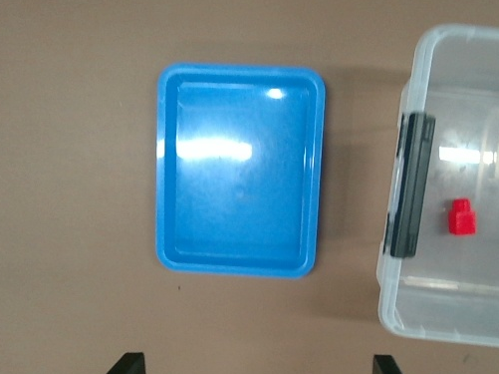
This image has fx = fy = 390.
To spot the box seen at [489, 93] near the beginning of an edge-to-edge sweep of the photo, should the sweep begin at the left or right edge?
right
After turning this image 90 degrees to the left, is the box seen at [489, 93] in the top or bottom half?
top
